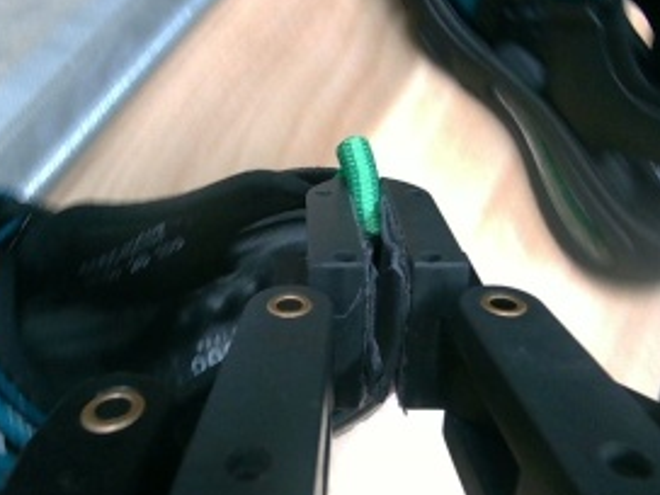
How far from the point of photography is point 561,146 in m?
0.194

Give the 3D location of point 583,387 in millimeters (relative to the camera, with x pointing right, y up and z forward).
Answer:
(30, -16, 61)

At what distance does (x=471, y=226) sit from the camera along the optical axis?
206mm

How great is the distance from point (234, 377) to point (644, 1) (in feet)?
0.676

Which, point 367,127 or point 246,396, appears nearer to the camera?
point 246,396

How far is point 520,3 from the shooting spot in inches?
7.35

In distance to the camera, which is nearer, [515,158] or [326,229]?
[326,229]

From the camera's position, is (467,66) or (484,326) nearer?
(484,326)

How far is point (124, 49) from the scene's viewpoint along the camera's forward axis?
0.204m

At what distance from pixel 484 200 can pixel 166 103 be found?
0.428ft

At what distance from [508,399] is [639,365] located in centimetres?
16.9

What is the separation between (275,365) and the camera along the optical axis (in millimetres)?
67

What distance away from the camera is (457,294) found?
87 millimetres

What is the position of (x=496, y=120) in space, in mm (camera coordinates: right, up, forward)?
(71, 54, 223)

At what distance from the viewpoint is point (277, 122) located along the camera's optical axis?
206 mm

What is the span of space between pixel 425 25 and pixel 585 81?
0.236 feet

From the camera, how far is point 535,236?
209mm
